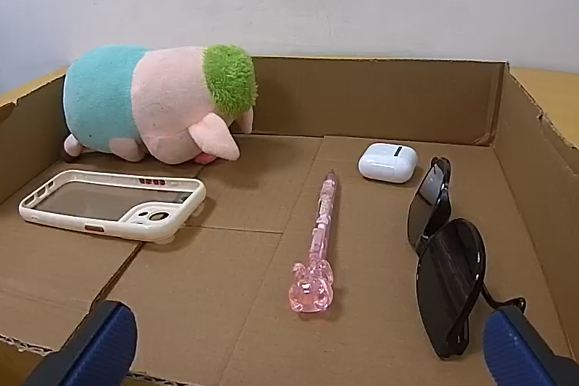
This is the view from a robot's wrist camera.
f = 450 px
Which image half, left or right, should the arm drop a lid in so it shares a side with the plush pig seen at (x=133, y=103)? left
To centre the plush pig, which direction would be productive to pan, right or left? left
